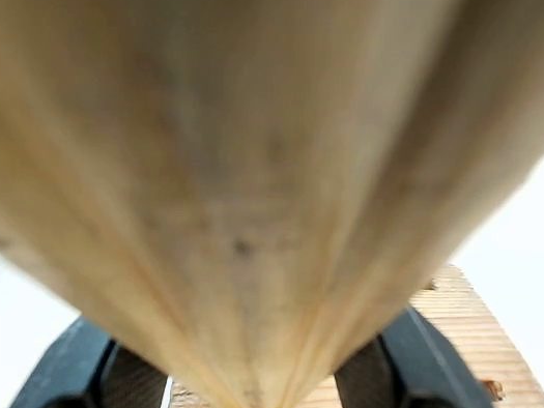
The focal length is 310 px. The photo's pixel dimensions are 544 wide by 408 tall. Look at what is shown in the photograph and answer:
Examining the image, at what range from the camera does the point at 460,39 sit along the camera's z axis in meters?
0.037

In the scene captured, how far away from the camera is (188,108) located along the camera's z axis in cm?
3.7

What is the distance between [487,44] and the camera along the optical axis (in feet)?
0.123

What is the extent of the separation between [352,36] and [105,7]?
26 millimetres

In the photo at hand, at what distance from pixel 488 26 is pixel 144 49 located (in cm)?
3.7

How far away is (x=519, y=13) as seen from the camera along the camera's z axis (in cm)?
3.6

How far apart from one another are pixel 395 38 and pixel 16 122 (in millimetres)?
45

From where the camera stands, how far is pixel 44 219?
0.147ft

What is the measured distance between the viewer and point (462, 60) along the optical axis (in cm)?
3.8

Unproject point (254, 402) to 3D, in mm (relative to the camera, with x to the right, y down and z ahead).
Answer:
(-4, 51, 77)

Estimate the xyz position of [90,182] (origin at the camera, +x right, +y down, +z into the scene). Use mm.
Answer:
(-24, -3, 42)

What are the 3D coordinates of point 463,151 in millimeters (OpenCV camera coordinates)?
(25, -7, 43)

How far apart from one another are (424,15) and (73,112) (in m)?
0.040

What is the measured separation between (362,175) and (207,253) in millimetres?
25

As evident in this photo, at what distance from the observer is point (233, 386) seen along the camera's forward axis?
0.071 m

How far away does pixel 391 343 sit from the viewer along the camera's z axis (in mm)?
61

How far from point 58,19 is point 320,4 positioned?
1.06 inches

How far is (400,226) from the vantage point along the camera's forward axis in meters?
0.049
